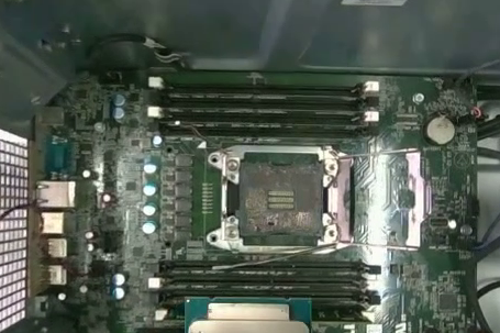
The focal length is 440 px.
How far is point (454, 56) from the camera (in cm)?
27.9
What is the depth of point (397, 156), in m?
0.313
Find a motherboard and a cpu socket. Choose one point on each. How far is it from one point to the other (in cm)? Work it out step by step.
Motherboard: pixel (320, 187), depth: about 30.8 cm
Cpu socket: pixel (286, 195), depth: about 30.9 cm
Offset across the image: about 2.5 cm
Depth offset = 30.9 - 30.8 = 0.1 cm
Straight-line distance = sqrt(offset across the image^2 + depth offset^2) = sqrt(2.5^2 + 0.1^2) = 2.5 cm
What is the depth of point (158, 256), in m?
0.308
